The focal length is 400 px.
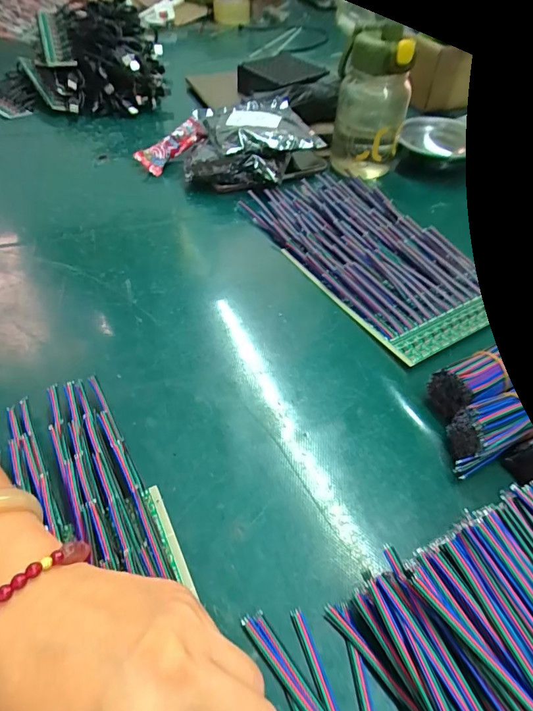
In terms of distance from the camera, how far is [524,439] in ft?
0.881

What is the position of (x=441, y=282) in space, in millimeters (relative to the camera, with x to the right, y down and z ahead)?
(180, -75, 411)

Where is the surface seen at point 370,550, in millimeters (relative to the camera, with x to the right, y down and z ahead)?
(63, 118, 241)

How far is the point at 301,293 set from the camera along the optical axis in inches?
15.61

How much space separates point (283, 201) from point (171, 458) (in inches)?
13.16

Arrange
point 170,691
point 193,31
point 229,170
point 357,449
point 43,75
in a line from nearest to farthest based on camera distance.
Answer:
1. point 170,691
2. point 357,449
3. point 229,170
4. point 43,75
5. point 193,31

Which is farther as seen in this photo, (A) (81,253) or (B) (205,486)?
(A) (81,253)

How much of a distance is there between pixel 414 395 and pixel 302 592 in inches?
6.73

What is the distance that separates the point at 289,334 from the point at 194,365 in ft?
0.291

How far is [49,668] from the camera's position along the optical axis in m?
0.142

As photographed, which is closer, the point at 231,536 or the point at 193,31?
the point at 231,536

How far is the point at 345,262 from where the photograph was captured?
0.414m

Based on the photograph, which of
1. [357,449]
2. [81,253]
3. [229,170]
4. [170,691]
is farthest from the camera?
[229,170]

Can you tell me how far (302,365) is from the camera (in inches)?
13.06

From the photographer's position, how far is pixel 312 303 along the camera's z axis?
1.271 ft

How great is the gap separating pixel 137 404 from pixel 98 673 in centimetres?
18.1

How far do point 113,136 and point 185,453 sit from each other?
56.1 cm

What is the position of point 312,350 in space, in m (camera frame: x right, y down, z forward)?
(0.039, -0.004, 0.343)

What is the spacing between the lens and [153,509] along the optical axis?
249 millimetres

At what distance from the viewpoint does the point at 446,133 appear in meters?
0.595

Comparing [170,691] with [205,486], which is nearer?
[170,691]

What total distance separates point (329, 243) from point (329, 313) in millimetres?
99

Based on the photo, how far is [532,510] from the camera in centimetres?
21.6
